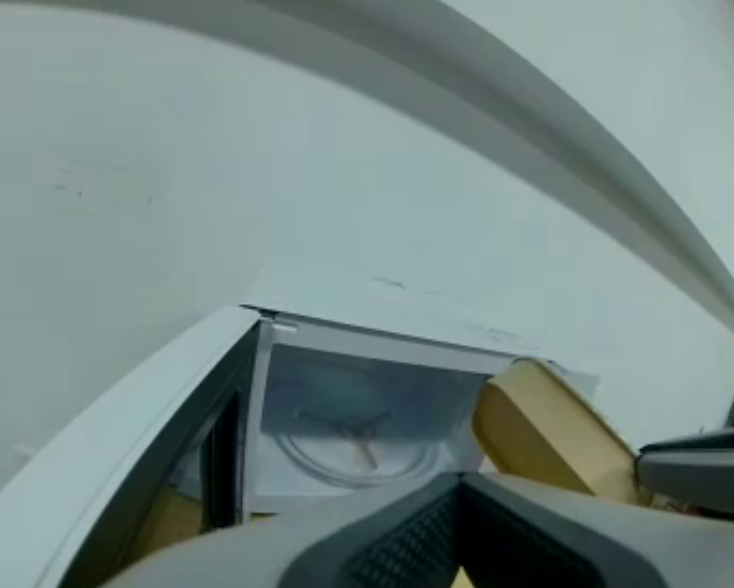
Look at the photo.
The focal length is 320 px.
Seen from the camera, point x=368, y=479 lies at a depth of 37.6cm.
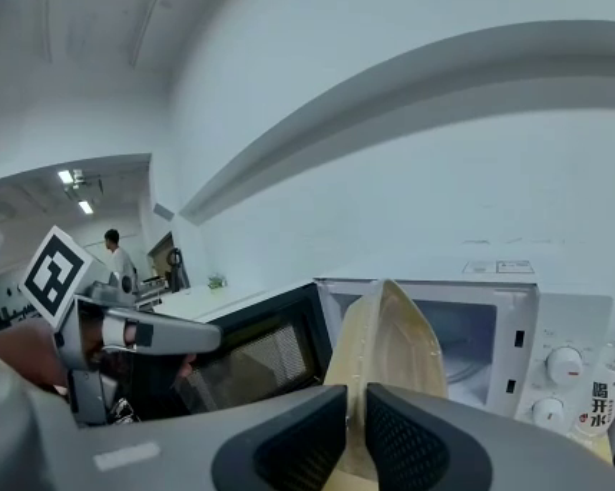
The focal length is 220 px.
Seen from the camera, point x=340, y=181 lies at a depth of 83.2cm.
